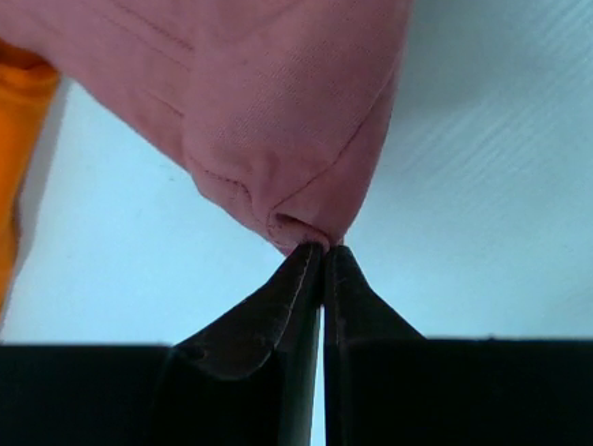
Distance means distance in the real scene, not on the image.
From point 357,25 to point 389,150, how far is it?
47mm

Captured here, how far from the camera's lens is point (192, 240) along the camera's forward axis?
234 millimetres

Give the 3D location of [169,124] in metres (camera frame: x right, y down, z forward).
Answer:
(-0.043, -0.034, 0.186)

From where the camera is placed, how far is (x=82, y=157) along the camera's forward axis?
0.224 m

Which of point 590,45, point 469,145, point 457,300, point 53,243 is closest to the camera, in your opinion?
point 590,45

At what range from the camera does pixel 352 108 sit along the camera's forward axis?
0.507 feet

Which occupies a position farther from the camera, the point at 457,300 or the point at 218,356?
the point at 457,300

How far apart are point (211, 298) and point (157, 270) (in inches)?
1.10

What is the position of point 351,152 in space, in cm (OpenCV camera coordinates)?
(1.6, -2.1, 15.7)

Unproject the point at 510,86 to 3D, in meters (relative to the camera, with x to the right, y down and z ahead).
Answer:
(0.063, -0.040, 0.151)

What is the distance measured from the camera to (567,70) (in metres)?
0.143

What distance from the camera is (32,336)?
325 mm

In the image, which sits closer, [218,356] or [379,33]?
[218,356]

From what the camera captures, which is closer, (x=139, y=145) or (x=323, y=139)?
(x=323, y=139)

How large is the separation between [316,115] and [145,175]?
0.302 ft

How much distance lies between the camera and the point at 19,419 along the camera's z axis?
34mm

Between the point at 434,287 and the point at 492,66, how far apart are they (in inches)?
3.64

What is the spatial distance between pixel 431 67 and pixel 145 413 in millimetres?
140

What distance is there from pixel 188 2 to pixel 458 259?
129 millimetres

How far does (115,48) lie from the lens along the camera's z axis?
0.180 m

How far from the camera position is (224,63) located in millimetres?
164

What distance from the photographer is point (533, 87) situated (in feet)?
0.488

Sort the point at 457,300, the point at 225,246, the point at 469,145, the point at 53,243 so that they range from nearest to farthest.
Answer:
the point at 469,145
the point at 457,300
the point at 225,246
the point at 53,243
